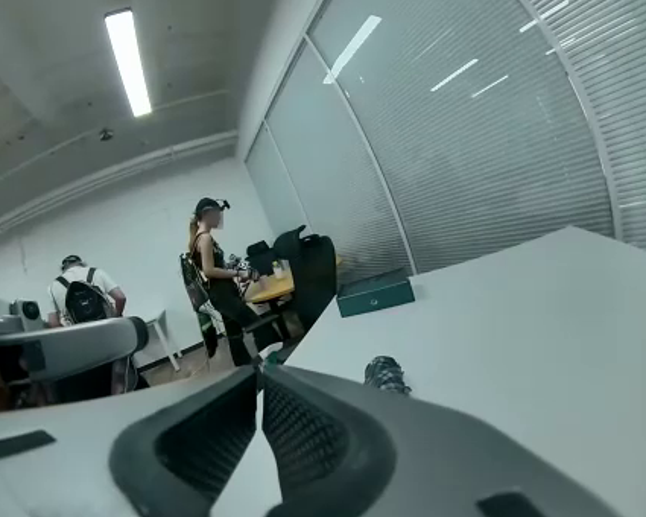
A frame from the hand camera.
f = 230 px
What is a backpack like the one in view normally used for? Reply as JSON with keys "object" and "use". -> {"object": "backpack", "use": "carrying belongings on your back"}
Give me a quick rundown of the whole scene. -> It's a tilted wide-angle view of an office or lab-like room, with dark gripper jaws in the foreground over white tabletops. Two people wearing caps are in the background, one standing side-on near a yellowish table and the other facing away. A glass partition with blinds runs along the right, and a dark green box sits on the white table in front of it.
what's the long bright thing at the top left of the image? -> It's a fluorescent-style ceiling light that's switched on.
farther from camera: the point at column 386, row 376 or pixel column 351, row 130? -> Pixel column 351, row 130
